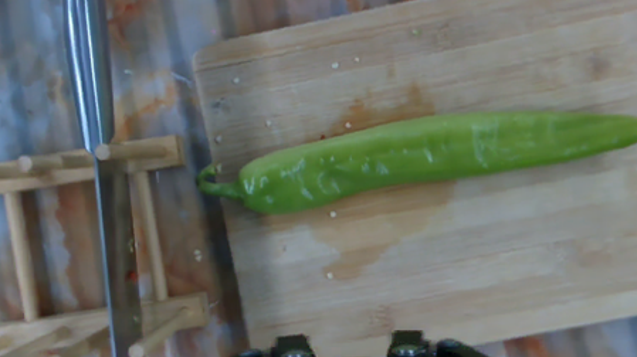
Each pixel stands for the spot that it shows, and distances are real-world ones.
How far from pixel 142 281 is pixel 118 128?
4.39 inches

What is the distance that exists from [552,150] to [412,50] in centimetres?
11.4

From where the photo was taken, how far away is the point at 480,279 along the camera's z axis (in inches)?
16.82

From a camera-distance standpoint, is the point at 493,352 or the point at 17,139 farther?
the point at 17,139

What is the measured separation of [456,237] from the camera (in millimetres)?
428

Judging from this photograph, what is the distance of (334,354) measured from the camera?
44.0 cm

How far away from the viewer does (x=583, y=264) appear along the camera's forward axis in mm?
420

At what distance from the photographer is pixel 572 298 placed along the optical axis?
0.422m

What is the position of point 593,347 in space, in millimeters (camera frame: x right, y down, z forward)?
(190, 117, 434)

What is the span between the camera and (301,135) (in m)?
0.441

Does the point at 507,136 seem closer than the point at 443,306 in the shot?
Yes

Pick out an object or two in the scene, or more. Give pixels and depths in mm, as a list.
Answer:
- wooden cutting board (538, 281): 424 mm
- knife (90, 123): 373 mm

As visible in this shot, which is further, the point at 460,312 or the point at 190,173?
the point at 190,173

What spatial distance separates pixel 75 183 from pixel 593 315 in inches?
14.69

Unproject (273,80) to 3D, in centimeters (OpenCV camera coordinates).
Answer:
(-3.1, -6.8, 44.3)

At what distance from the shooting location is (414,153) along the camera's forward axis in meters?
0.407

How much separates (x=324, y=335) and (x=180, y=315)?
0.097m

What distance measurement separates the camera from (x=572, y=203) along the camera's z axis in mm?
419
